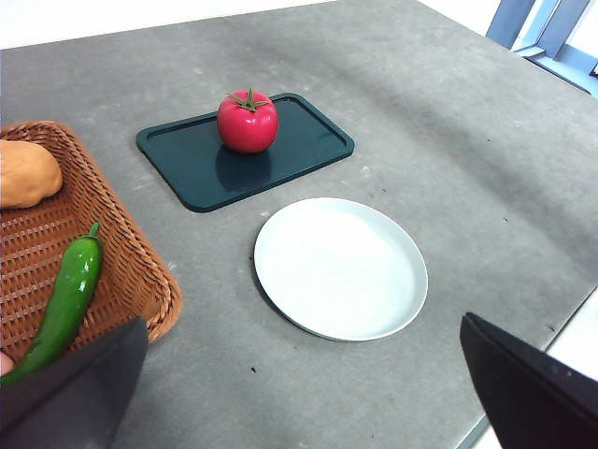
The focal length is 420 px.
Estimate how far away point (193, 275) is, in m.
0.428
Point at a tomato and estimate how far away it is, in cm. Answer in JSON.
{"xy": [246, 117], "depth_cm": 52.3}
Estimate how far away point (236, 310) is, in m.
0.410
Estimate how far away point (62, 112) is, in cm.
56.4
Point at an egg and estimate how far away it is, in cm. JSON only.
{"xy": [7, 364], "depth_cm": 30.1}
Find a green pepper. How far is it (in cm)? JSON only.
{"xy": [76, 281], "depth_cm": 35.7}
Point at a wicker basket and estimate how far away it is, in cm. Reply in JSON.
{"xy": [135, 285], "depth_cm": 36.7}
